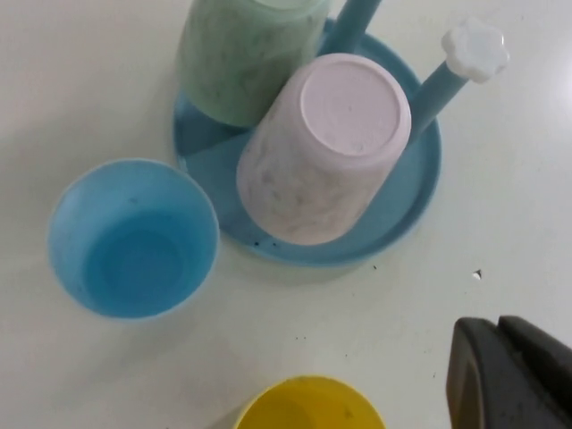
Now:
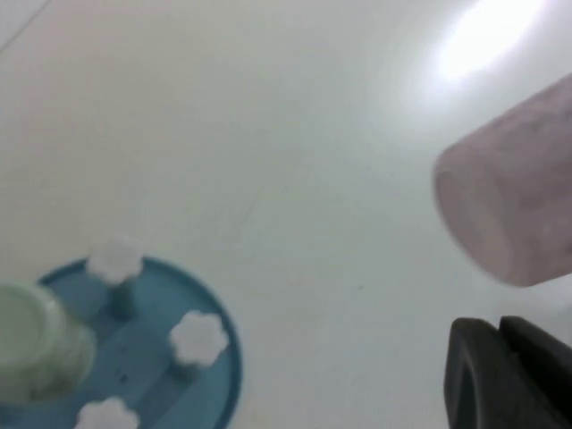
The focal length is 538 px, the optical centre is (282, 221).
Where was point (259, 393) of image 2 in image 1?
[427, 222]
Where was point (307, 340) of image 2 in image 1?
[492, 189]
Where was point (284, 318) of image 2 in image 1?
[472, 158]
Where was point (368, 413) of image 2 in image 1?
[543, 286]
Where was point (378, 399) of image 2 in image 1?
[558, 277]
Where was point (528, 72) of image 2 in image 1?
out of view
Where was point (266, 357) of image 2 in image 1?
[443, 189]
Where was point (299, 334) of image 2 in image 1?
[485, 180]
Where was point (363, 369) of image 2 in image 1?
[548, 240]
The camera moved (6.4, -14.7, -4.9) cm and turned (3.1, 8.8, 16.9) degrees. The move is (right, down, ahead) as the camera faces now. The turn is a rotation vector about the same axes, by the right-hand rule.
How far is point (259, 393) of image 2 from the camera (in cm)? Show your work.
Match in image 1: (427, 222)
Lens distortion: small
Without the rotation = (427, 222) rotated by (-3.1, -8.8, -16.9) degrees = (341, 221)
Disparity in y = 221 − 393 = -172 px
Pixels from centre = 221 − 221 = 0 px
Depth = (focal length × move down − pixels from centre × move ahead) ÷ disparity = (538 × (-14.7) − 0 × (-4.9)) ÷ (-172) = (-7908.6 − 0) ÷ (-172) = -7908.6 ÷ (-172) = 46.0 cm
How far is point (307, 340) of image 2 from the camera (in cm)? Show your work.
Match in image 1: (492, 189)
Lens distortion: small
Without the rotation = (492, 189) rotated by (-3.1, -8.8, -16.9) degrees = (389, 174)
Disparity in y = 174 − 340 = -166 px
Pixels from centre = 174 − 221 = -47 px
Depth = (focal length × move down − pixels from centre × move ahead) ÷ disparity = (538 × (-14.7) − (-47) × (-4.9)) ÷ (-166) = (-7908.6 − 230.3) ÷ (-166) = -8138.9 ÷ (-166) = 49.0 cm
